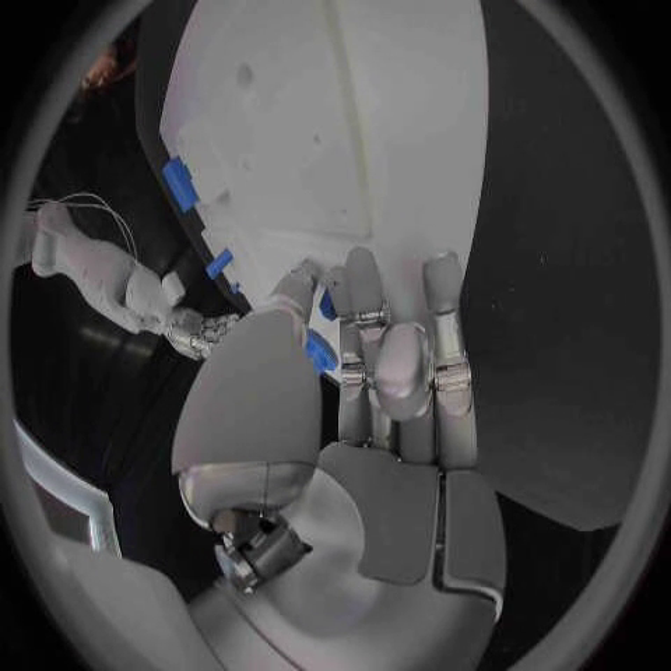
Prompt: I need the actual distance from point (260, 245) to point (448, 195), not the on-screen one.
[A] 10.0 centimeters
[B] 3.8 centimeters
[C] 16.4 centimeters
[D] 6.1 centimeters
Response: [C] 16.4 centimeters

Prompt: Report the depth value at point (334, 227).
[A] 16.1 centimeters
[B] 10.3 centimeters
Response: [B] 10.3 centimeters

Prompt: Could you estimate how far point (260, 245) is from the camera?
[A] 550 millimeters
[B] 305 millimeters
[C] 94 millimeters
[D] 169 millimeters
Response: [D] 169 millimeters

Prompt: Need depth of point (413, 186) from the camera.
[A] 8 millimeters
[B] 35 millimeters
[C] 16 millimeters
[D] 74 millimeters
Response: [D] 74 millimeters

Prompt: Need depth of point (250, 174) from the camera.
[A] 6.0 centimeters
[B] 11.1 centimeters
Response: [B] 11.1 centimeters

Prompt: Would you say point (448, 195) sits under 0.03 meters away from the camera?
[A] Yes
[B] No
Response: [B] No

